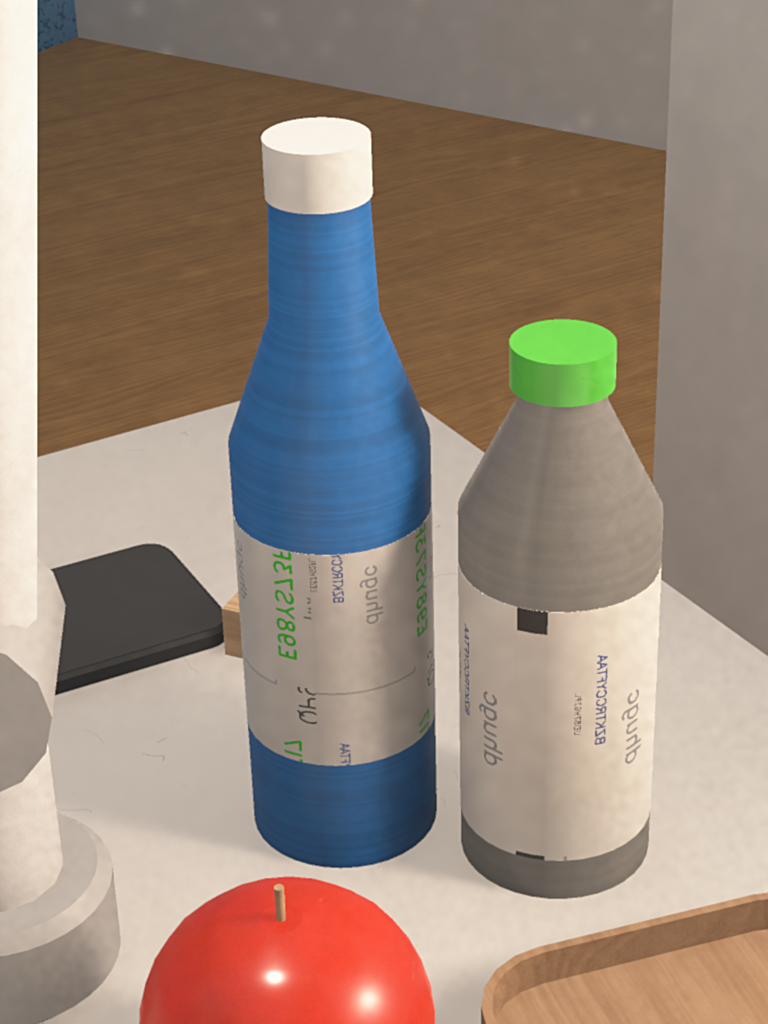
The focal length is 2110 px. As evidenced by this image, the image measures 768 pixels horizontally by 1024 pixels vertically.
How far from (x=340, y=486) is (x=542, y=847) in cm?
13.2

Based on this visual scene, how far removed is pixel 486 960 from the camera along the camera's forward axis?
62.7 cm

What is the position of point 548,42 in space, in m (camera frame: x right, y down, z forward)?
(0.288, -0.823, 3.697)

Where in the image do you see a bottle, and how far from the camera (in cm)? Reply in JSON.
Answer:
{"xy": [558, 628], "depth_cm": 60.2}

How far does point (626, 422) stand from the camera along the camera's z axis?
276.4 cm

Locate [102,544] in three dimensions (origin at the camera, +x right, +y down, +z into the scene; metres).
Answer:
(-0.113, 0.013, 0.848)

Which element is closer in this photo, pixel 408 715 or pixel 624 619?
pixel 624 619

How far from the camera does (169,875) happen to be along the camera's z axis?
2.184 ft

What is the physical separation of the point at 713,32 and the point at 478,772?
1.552 feet

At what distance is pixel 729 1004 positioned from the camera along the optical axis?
23.78 inches

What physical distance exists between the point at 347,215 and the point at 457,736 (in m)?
0.220

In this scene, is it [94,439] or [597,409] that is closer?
[597,409]

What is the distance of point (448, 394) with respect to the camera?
285.0 centimetres

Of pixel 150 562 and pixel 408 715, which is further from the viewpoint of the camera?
pixel 150 562

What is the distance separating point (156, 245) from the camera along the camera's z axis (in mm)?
3338

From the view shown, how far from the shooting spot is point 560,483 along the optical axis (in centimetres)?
58.9

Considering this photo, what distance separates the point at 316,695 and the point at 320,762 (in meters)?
0.025

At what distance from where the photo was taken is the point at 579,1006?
1.984 feet
